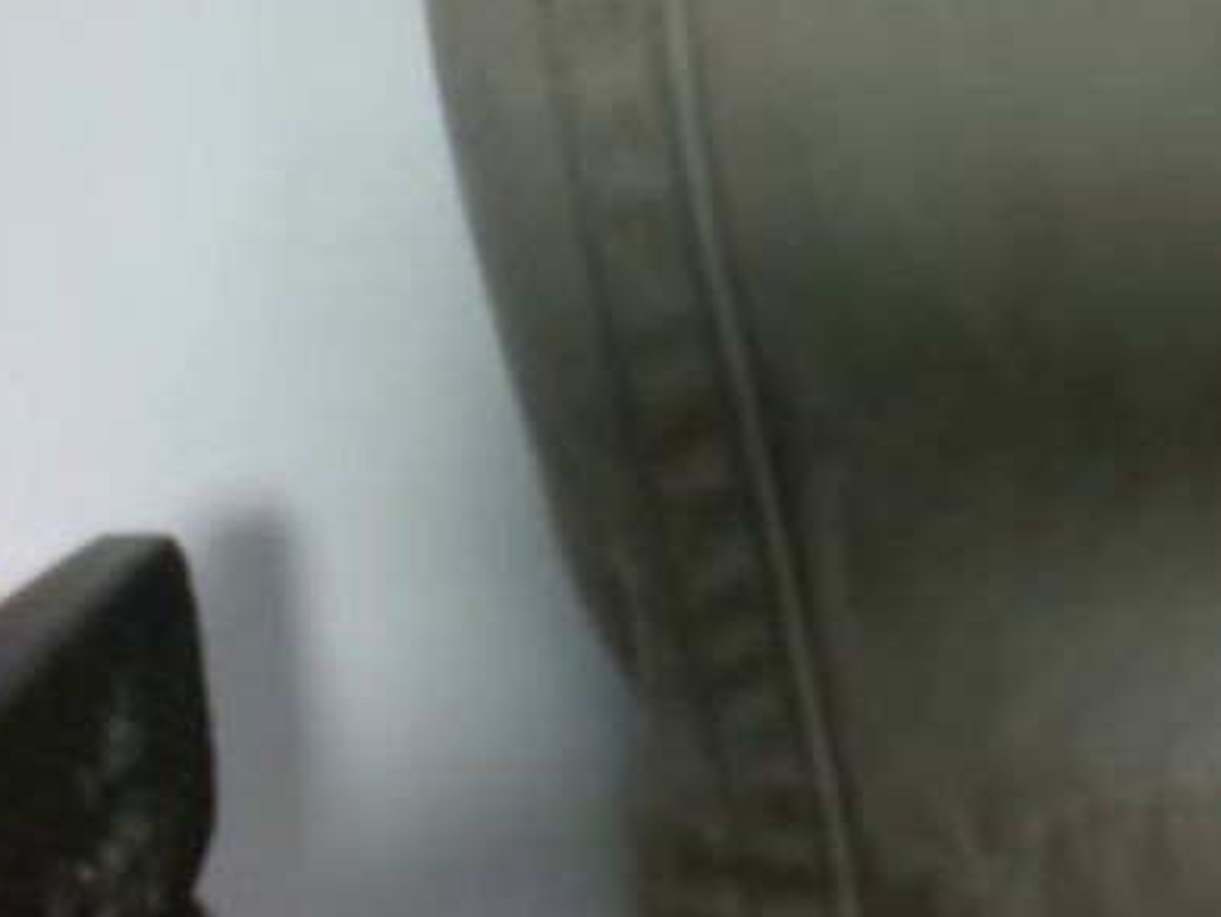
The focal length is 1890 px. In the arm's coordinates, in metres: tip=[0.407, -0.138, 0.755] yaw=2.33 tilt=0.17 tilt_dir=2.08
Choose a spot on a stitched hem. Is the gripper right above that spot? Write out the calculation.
Stitched hem: pixel (597, 202)
Where the gripper would land: (881, 510)
Error right in the image: about -0.018 m
Error up in the image: about 0.026 m
Image right, in the arm's axes = (cos(yaw), sin(yaw)) = (cos(2.33), sin(2.33)) = (-0.688, 0.725)
Image up, in the arm's axes = (-sin(yaw), cos(yaw)) = (-0.725, -0.688)
Move = error right * image right + error up * image up = -0.018 * (-0.688, 0.725) + 0.026 * (-0.725, -0.688) = (-0.006, -0.031) m
Target = tip + move = (0.407, -0.138) + (-0.006, -0.031) = (0.401, -0.169) m
Distance to move = sqrt((-0.006)^2 + (-0.031)^2) = 0.032 m
Lined up (within 0.02 m)? 0.032 >= 0.02, so no
